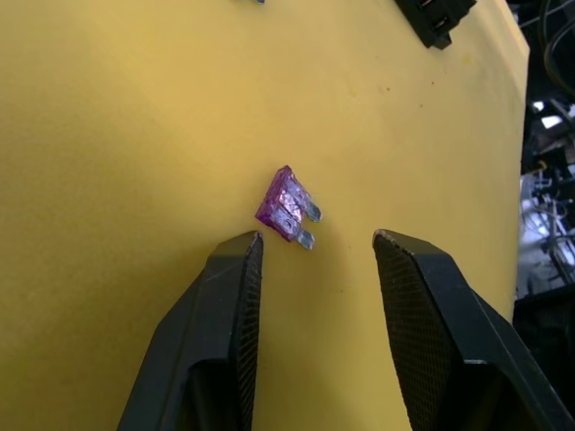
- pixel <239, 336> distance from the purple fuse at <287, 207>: 5.0 cm
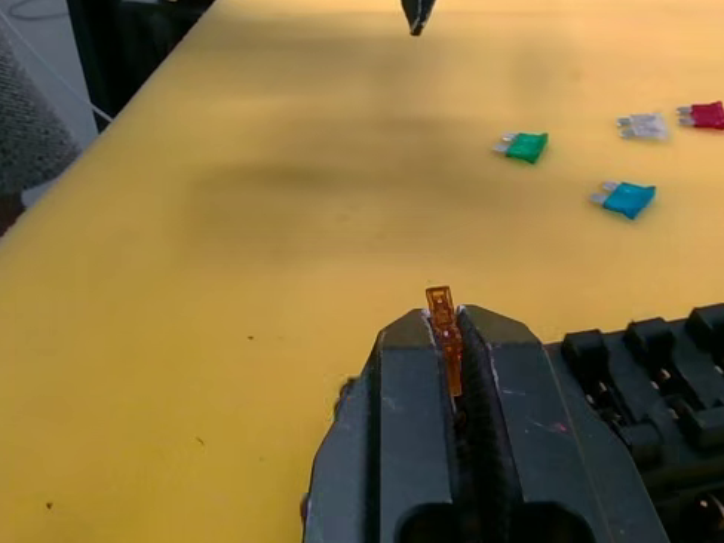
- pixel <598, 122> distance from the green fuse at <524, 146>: 4.6 cm
